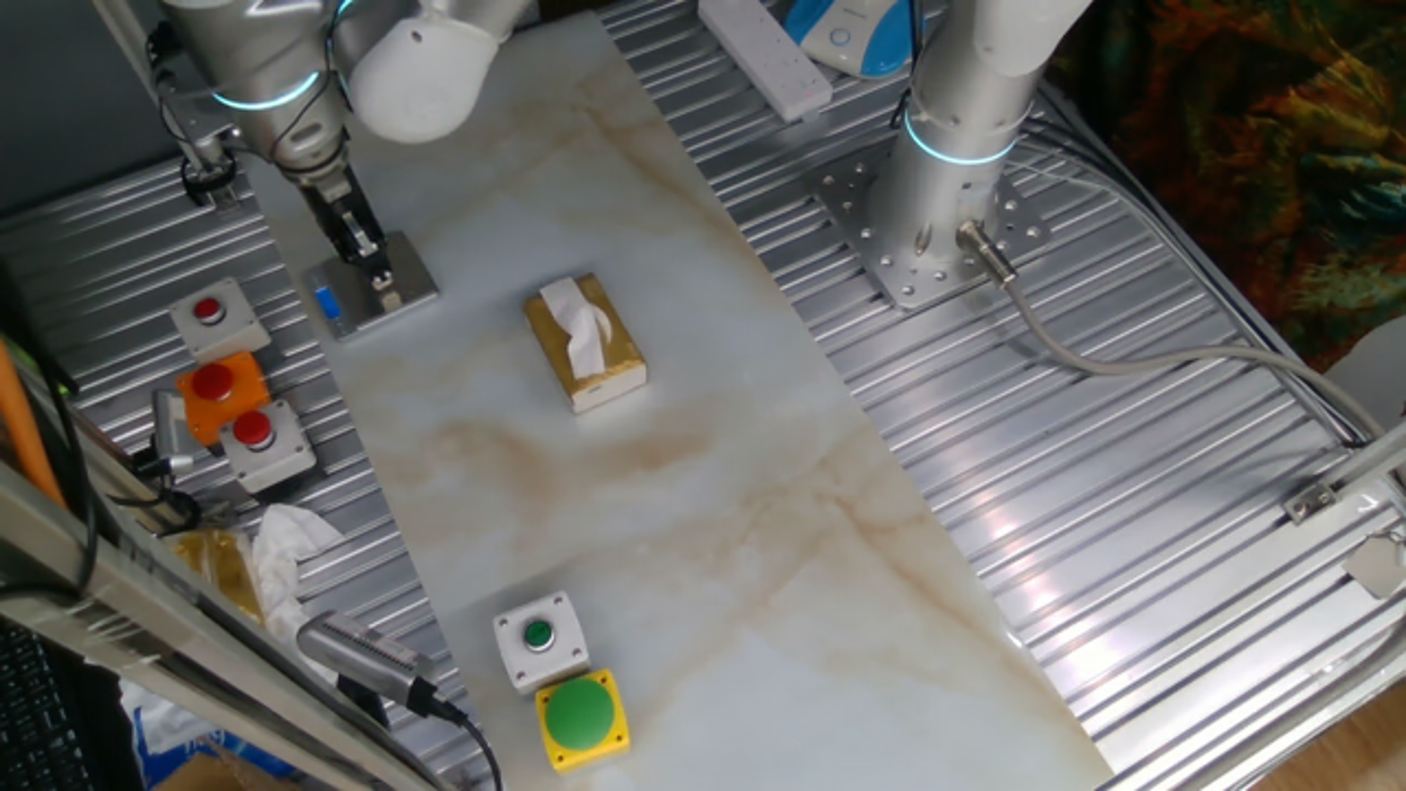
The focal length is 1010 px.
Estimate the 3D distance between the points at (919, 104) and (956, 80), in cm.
6.8
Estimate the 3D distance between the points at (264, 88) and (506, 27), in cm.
23.0
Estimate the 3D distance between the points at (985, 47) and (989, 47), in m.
0.004
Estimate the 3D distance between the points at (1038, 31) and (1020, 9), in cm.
4.3
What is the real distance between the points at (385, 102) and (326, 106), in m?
0.173
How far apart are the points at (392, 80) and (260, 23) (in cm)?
12.5
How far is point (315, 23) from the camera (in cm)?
77.8
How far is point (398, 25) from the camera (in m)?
0.731
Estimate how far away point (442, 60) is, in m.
0.747
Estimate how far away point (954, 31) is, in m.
0.961
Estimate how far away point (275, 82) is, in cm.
83.3
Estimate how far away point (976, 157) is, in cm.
107.6
